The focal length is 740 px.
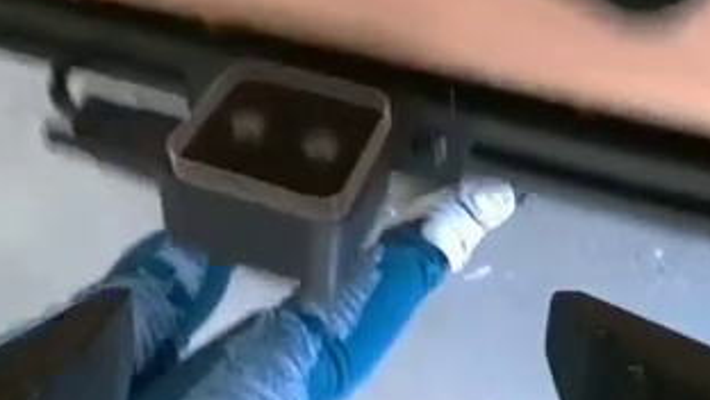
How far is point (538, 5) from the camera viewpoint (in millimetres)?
174

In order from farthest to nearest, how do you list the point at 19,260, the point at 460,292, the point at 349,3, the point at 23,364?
1. the point at 19,260
2. the point at 460,292
3. the point at 349,3
4. the point at 23,364

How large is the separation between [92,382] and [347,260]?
0.084 metres

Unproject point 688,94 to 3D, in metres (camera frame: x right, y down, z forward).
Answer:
(0.075, -0.024, 0.176)

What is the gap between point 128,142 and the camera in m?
0.179

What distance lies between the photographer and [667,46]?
171 millimetres

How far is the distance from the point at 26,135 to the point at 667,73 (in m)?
1.493

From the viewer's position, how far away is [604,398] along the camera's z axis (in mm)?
94

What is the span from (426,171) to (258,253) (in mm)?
54

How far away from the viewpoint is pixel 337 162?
0.166 metres

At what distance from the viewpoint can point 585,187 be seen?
193 millimetres

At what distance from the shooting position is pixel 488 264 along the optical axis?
4.257 feet

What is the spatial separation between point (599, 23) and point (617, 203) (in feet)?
0.154

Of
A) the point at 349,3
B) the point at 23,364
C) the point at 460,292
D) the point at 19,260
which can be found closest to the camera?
the point at 23,364

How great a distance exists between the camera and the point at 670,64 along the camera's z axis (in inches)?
6.82

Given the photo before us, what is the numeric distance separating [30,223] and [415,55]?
163.0 centimetres

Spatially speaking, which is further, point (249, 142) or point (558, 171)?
point (558, 171)

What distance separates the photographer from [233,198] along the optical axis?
0.158 meters

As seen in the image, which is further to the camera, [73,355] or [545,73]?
[545,73]

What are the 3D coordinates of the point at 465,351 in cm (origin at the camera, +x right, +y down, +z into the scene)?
(20.5, 28.7, 143.2)

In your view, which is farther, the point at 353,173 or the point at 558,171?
the point at 558,171

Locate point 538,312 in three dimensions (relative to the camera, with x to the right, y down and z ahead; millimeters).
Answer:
(315, 197, 1330)

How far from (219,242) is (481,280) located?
1189mm
